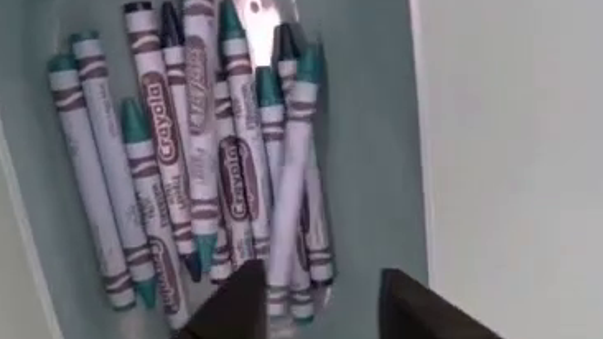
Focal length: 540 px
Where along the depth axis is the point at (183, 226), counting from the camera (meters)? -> about 0.173 meters
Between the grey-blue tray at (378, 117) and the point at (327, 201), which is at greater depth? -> the point at (327, 201)
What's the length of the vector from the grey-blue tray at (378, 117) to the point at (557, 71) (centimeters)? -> about 10.6 centimeters
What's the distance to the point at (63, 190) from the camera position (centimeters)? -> about 17.0 centimeters
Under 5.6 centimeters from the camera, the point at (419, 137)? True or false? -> false
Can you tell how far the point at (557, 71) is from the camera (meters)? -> about 0.218 meters
